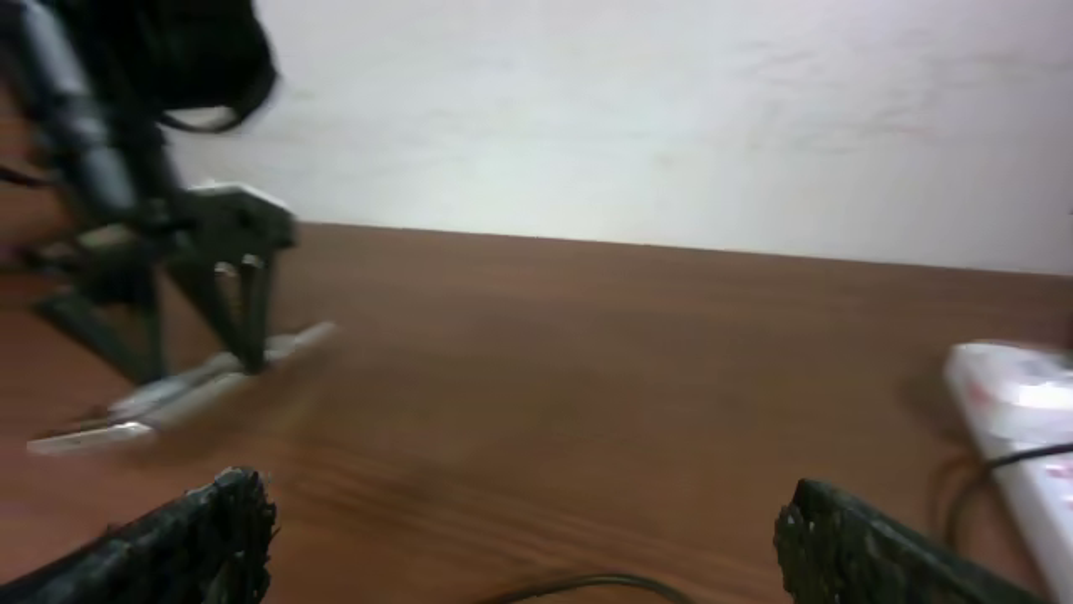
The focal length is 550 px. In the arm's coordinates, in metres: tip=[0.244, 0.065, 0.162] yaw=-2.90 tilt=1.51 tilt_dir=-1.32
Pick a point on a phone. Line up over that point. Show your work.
Phone: at (185, 390)
Where the gripper would land: below the image
Error right in the image: about -0.189 m
Error up in the image: about 0.156 m
Image right, in the arm's axes = (cos(yaw), sin(yaw)) = (cos(-2.90), sin(-2.90)) = (-0.971, -0.239)
Image up, in the arm's axes = (-sin(yaw), cos(yaw)) = (0.239, -0.971)
Move = error right * image right + error up * image up = -0.189 * (-0.971, -0.239) + 0.156 * (0.239, -0.971) = (0.221, -0.106) m
New position = tip + move = (0.244, 0.065) + (0.221, -0.106) = (0.465, -0.041) m
Distance to move = sqrt(0.221^2 + (-0.106)^2) = 0.245 m
Lined up to begin with (within 0.02 m)? 0.245 >= 0.02, so no
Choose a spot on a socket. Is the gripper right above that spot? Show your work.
Socket: at (1015, 403)
Where the gripper would land: below the image
Error right in the image: about 0.245 m
Error up in the image: about 0.163 m
Image right, in the arm's axes = (cos(yaw), sin(yaw)) = (cos(-2.90), sin(-2.90)) = (-0.971, -0.239)
Image up, in the arm's axes = (-sin(yaw), cos(yaw)) = (0.239, -0.971)
Move = error right * image right + error up * image up = 0.245 * (-0.971, -0.239) + 0.163 * (0.239, -0.971) = (-0.199, -0.217) m
New position = tip + move = (0.244, 0.065) + (-0.199, -0.217) = (0.045, -0.152) m
Distance to move = sqrt((-0.199)^2 + (-0.217)^2) = 0.294 m
Lined up (within 0.02 m)? 0.294 >= 0.02, so no
